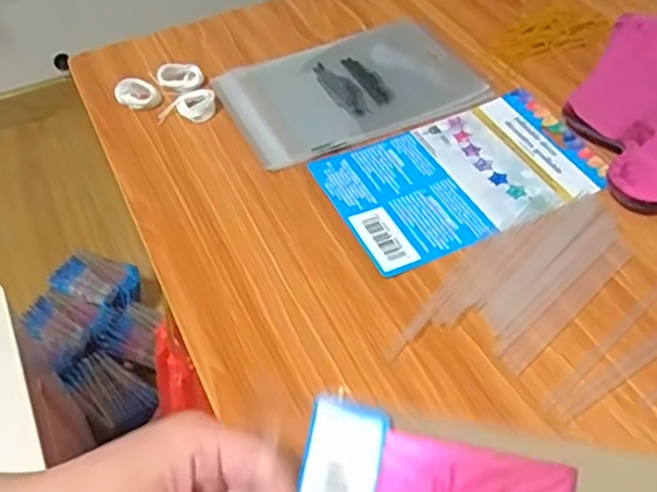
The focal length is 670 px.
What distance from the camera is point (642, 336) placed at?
0.361 m

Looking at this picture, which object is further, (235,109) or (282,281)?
(235,109)

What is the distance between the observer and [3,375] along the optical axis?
0.884m

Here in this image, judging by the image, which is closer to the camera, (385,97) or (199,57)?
(385,97)

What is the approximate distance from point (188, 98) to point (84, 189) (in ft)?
3.808

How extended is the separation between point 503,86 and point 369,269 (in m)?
0.212

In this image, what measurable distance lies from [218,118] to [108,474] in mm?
304

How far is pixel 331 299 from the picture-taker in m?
0.388

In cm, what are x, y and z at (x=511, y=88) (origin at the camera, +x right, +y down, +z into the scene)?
(14.3, -12.3, 51.7)

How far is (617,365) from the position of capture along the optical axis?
13.78 inches

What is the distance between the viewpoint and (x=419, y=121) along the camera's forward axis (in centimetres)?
49.8

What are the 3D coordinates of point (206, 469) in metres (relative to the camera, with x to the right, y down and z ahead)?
(-0.050, 0.092, 0.273)

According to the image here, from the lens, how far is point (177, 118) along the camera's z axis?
51.1 cm

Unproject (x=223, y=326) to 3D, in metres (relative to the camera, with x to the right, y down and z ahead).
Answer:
(-0.059, 0.045, 0.375)

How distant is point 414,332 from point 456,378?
0.033 metres

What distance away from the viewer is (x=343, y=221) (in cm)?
43.0

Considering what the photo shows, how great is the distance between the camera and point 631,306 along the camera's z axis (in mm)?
375

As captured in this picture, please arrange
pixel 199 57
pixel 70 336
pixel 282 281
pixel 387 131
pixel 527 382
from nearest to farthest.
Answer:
pixel 527 382
pixel 282 281
pixel 387 131
pixel 199 57
pixel 70 336

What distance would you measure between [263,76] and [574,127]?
0.810ft

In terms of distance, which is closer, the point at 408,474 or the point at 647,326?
the point at 408,474

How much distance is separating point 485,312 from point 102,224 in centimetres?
135.2

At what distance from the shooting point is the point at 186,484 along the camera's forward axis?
0.887 ft

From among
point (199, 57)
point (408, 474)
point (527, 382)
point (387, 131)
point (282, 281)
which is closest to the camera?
point (408, 474)
